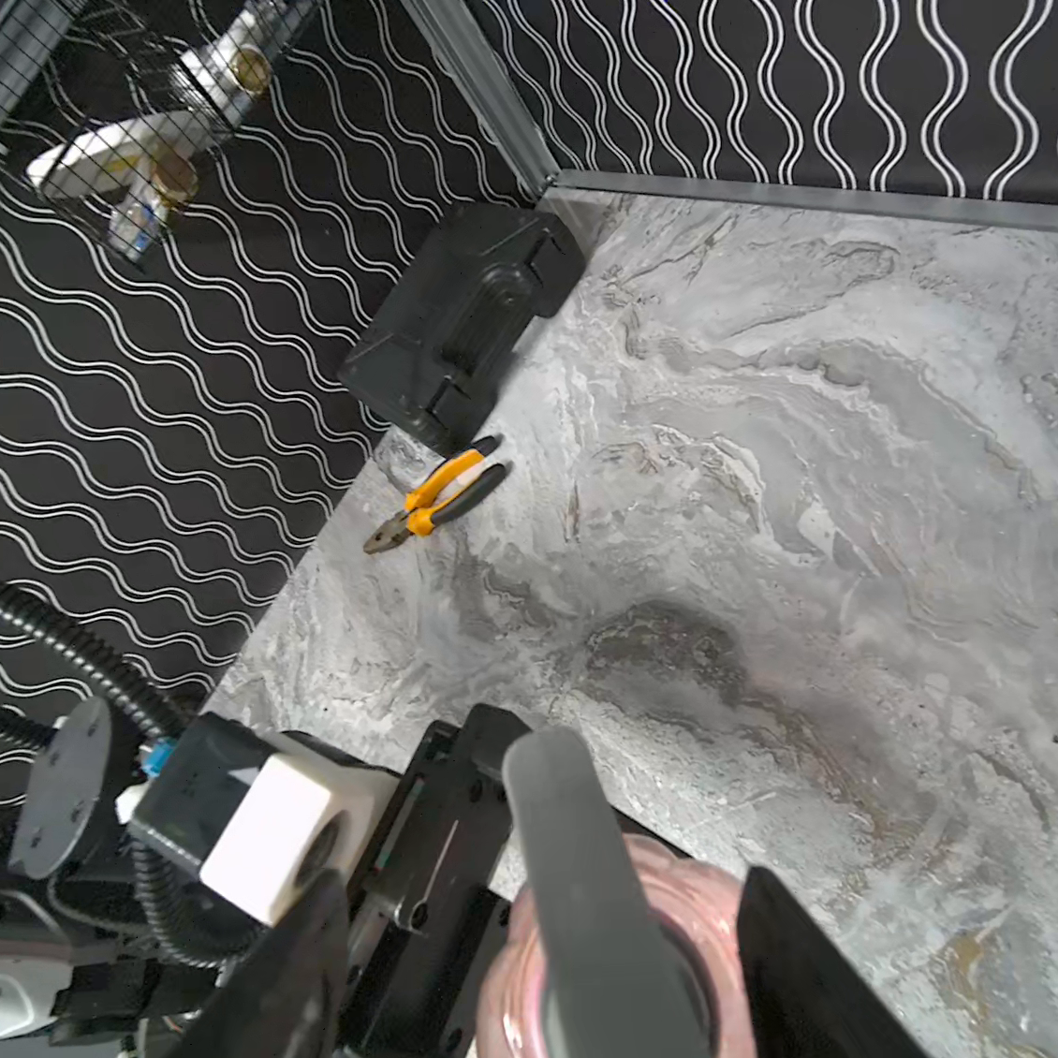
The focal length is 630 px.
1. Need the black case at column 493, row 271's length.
I'd put the black case at column 493, row 271 at 231 millimetres.
